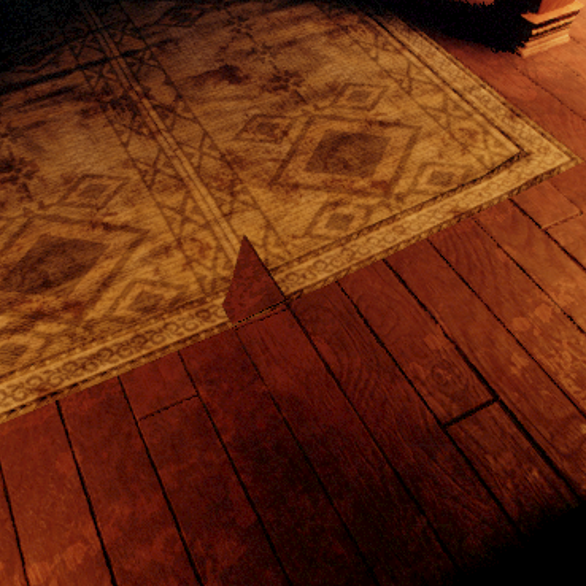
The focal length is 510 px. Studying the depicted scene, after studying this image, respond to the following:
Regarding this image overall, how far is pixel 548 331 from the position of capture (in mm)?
2062

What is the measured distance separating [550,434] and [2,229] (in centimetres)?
253

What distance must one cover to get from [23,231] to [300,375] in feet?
4.94

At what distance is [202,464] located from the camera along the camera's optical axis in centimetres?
177

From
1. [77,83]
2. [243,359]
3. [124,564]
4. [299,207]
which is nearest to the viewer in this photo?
[124,564]

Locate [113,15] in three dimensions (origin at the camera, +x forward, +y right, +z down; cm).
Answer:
(355, -117, -178)

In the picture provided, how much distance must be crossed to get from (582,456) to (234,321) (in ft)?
4.59

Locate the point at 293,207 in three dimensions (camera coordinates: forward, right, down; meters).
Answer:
(2.49, 0.00, -0.40)

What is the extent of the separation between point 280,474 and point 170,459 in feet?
1.32

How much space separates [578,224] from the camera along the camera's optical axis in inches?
94.7

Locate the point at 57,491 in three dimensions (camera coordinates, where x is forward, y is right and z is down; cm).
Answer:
(173, -83, 70)

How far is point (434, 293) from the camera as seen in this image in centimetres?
219

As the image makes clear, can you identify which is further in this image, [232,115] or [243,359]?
[232,115]

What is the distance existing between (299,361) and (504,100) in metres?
1.98

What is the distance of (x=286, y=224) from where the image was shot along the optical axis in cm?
242

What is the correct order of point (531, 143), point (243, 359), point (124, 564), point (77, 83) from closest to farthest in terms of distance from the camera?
point (124, 564), point (243, 359), point (531, 143), point (77, 83)

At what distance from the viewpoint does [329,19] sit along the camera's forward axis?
136 inches

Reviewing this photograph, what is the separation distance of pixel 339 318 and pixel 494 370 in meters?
0.65

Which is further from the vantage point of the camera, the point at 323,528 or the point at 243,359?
the point at 243,359

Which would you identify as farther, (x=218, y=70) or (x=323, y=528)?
(x=218, y=70)

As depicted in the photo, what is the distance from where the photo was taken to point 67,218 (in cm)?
248

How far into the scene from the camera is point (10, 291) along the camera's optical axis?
2.23 meters

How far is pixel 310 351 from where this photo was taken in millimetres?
2038
